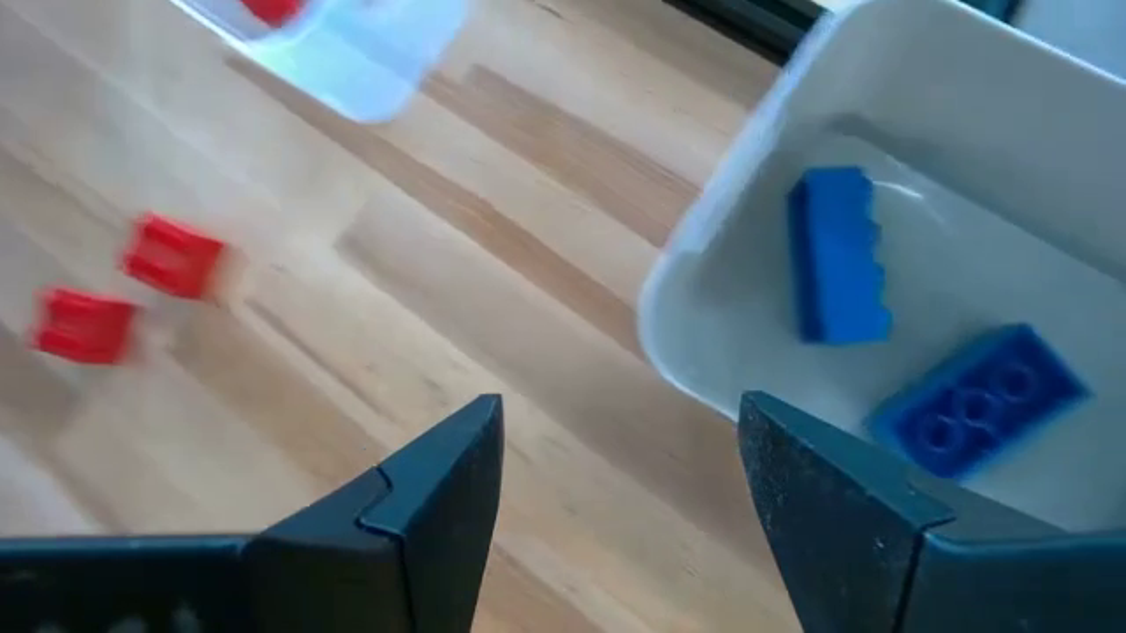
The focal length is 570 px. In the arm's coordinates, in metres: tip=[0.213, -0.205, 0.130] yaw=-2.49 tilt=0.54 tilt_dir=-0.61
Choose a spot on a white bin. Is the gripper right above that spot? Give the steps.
White bin: at (921, 95)
Going straight down, the gripper lands at: (656, 410)
Error right in the picture ≈ 0.096 m
Error up in the picture ≈ 0.111 m
Picture right, in the arm's axes = (cos(yaw), sin(yaw)) = (cos(-2.49), sin(-2.49)) = (-0.795, -0.606)
Picture up, in the arm's axes = (-sin(yaw), cos(yaw)) = (0.606, -0.795)
Move = error right × picture right + error up × picture up = 0.096 × (-0.795, -0.606) + 0.111 × (0.606, -0.795) = (-0.009, -0.146) m
Goal = tip + move = (0.213, -0.205) + (-0.009, -0.146) = (0.204, -0.351) m
Length of the move = √((-0.009)² + (-0.146)²) = 0.146 m
Lined up (within 0.02 m)? 0.146 ≥ 0.02, so no
